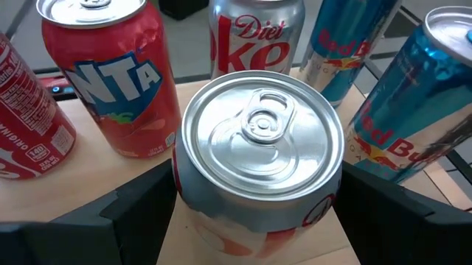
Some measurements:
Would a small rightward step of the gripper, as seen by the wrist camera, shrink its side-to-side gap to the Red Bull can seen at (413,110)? yes
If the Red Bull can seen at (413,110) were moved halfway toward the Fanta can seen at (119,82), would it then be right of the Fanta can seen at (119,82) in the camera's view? yes
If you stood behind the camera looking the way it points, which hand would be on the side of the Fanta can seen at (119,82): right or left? left
